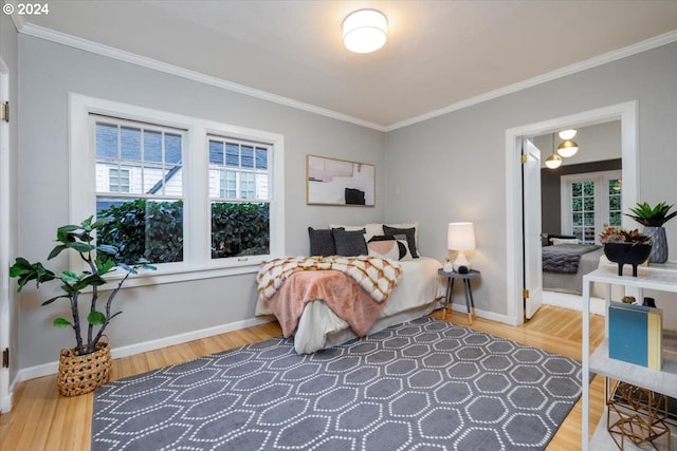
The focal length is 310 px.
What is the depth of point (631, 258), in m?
1.45
